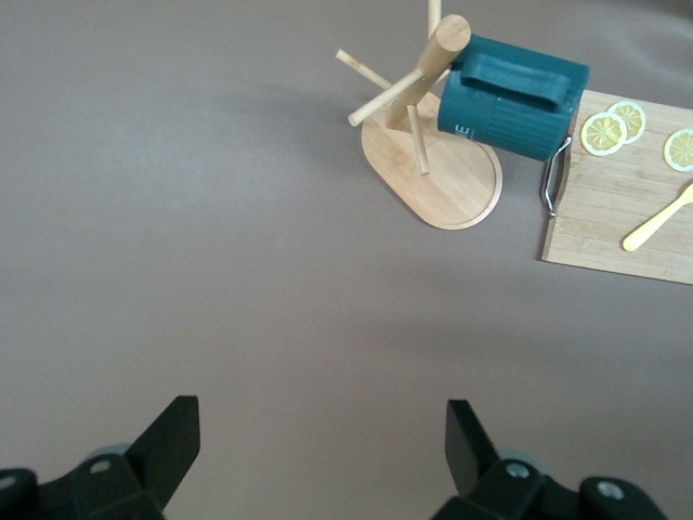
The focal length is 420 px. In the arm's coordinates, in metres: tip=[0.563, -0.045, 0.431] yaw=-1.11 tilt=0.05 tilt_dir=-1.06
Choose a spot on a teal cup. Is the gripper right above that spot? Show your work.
Teal cup: pixel (511, 98)
Where the gripper would land: (329, 282)
Gap right in the image ≈ 0.142 m
Gap up in the image ≈ 0.171 m
Image right, in the arm's axes = (cos(yaw), sin(yaw)) = (cos(-1.11), sin(-1.11)) = (0.445, -0.896)
Image up, in the arm's axes = (-sin(yaw), cos(yaw)) = (0.896, 0.445)
Move = gap right × image right + gap up × image up = 0.142 × (0.445, -0.896) + 0.171 × (0.896, 0.445) = (0.216, -0.051) m
Target = tip + move = (0.563, -0.045) + (0.216, -0.051) = (0.779, -0.096) m
Length of the move = √(0.216² + (-0.051)²) = 0.222 m
Lined up (within 0.02 m)? 0.222 ≥ 0.02, so no
